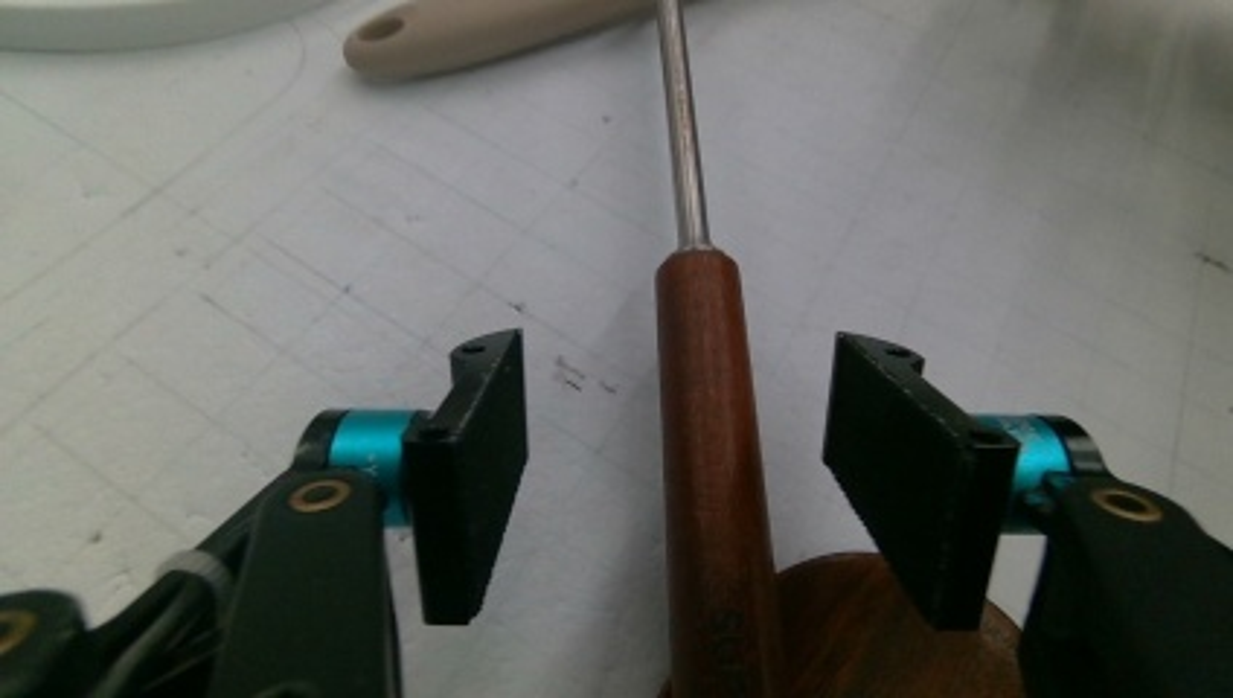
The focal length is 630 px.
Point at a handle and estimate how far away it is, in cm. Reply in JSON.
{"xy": [722, 565], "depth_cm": 10.1}
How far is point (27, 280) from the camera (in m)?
0.140
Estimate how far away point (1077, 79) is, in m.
0.224
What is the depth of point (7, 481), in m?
0.121
